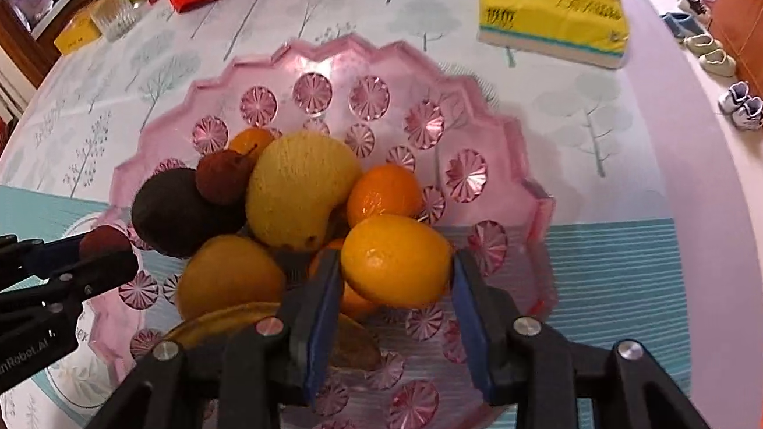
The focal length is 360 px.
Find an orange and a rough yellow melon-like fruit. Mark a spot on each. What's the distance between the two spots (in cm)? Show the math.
Orange: at (387, 189), depth ≈ 18.0 cm
Rough yellow melon-like fruit: at (306, 173), depth ≈ 17.8 cm
Gap across the image ≈ 4.2 cm
Depth gap = 18.0 − 17.8 = 0.2 cm
Straight-line distance = √(gap across the image² + depth gap²) = √(4.2² + 0.2²) = 4.2 cm
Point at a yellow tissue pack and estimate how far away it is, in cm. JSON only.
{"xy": [532, 8], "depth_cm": 25.7}
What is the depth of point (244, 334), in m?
0.071
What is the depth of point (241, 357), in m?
0.064
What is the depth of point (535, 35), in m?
0.276
